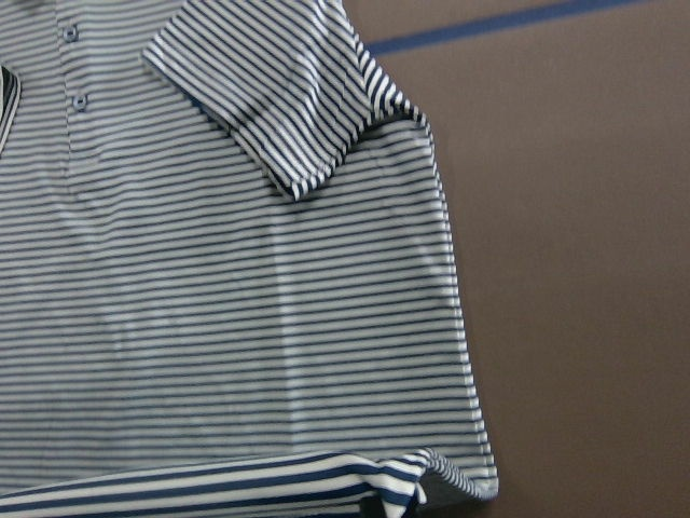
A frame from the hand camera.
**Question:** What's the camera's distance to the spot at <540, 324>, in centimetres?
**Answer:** about 28.3 cm

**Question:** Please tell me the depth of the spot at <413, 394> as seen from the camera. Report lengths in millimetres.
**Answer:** about 291 mm

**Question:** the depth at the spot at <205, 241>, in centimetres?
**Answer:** about 32.6 cm

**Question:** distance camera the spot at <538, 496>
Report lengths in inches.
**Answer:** about 10.8 in

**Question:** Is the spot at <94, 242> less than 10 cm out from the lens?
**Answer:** no

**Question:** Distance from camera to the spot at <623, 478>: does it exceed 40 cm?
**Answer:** no

